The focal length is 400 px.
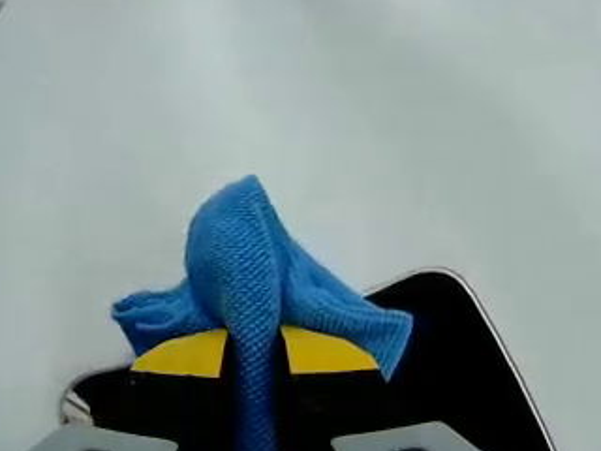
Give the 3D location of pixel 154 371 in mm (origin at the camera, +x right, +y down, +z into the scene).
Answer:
(-34, 37, 88)

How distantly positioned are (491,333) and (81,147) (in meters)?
0.229

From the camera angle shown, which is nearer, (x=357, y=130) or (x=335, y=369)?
(x=335, y=369)

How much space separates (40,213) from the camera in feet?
0.573

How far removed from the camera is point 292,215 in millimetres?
177

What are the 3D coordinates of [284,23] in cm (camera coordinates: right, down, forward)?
(-0.8, -15.0, 26.9)

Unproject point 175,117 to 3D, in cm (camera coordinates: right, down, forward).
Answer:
(-7.1, -6.1, 21.3)

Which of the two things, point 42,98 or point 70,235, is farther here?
point 42,98

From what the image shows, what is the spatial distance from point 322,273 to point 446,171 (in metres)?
0.096

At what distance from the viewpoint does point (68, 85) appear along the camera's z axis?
0.769 feet

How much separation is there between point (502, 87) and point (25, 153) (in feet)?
1.022

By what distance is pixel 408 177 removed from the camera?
0.621 feet

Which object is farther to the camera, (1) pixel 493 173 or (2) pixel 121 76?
(2) pixel 121 76

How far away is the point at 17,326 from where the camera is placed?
5.55 inches

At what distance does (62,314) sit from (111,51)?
0.211 meters

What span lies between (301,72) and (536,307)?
0.619 feet

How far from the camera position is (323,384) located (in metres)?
0.088

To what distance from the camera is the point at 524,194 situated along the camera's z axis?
182mm

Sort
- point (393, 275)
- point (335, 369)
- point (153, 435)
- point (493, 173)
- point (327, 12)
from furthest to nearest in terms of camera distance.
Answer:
point (327, 12) > point (493, 173) > point (393, 275) > point (335, 369) > point (153, 435)

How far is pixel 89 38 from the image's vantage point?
0.272 m

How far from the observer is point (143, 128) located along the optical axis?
8.21 inches

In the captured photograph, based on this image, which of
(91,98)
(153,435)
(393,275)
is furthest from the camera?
(91,98)

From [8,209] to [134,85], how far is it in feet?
0.380
